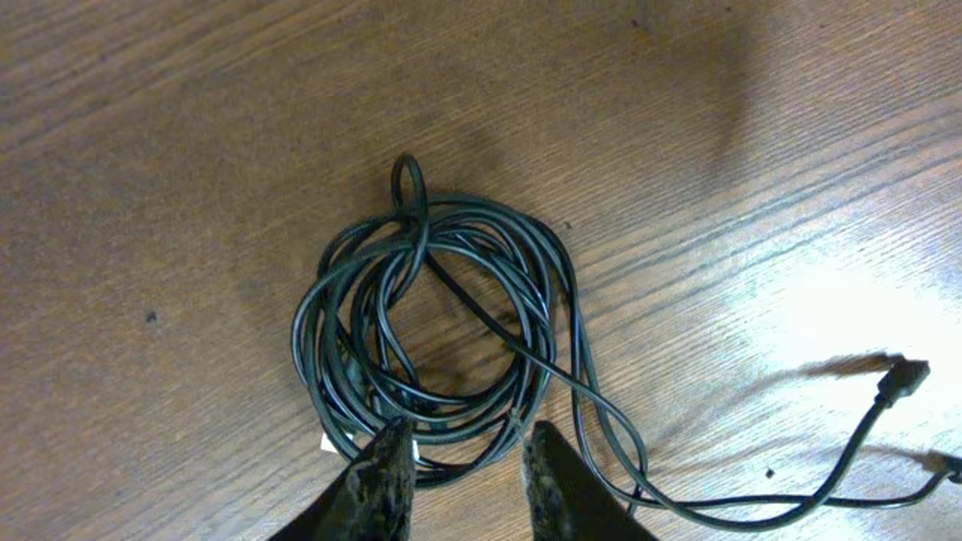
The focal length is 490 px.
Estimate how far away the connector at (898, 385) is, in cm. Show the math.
Actual size ≈ 2.5 cm
Edge pixels: (885, 403), (916, 361)
Apparent size = √((916 - 885)² + (403 - 361)²) = 52 px
Distance = focal length · actual size / apparent size = 490 · 2.5 / 52 = 23.6 cm
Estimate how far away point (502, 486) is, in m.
0.21
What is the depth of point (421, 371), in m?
0.20
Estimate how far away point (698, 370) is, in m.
0.22
